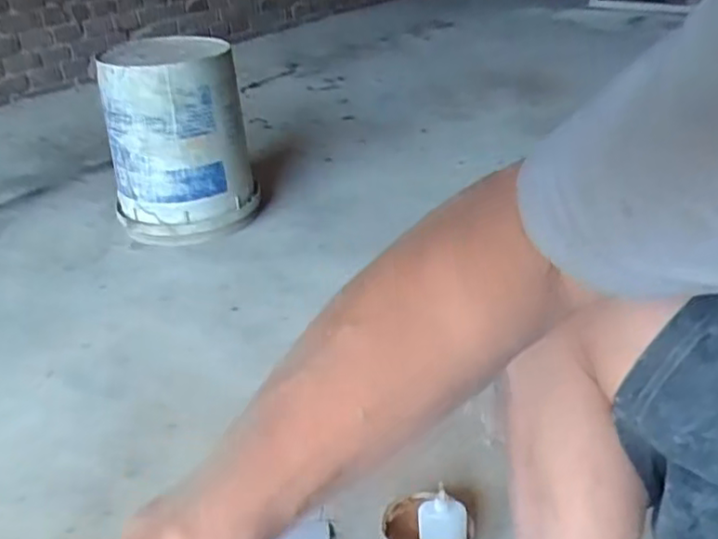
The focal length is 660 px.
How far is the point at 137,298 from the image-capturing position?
1188mm

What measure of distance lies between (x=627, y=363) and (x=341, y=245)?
900 millimetres

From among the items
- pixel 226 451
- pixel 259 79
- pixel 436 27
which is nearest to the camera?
pixel 226 451

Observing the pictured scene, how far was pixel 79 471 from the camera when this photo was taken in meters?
0.85

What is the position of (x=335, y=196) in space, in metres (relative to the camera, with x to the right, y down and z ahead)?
(-0.053, -0.166, 1.495)

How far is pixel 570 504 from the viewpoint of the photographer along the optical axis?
1.506ft

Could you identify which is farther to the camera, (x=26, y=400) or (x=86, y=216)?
(x=86, y=216)

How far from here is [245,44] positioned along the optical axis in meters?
2.70

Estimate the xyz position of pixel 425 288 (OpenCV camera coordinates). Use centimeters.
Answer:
(2.9, 0.8, 28.1)

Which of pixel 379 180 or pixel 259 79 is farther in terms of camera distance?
pixel 259 79

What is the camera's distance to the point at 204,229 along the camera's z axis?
1334mm

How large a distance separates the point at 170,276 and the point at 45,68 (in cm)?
136.0

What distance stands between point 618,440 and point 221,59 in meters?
1.08

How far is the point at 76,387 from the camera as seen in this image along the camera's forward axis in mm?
983

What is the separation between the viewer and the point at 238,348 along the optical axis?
3.471 ft

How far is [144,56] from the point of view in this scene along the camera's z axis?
1.34 meters

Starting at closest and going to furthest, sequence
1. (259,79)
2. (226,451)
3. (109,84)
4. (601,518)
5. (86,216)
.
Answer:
(226,451) → (601,518) → (109,84) → (86,216) → (259,79)

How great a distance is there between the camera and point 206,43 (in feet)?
4.37

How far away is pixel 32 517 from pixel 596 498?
2.152ft

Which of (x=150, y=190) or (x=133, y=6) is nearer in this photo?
(x=150, y=190)

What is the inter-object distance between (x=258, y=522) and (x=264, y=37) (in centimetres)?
276.2

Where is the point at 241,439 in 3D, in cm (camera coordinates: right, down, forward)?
(-5.1, 7.3, 28.2)

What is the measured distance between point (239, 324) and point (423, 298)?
0.86 meters
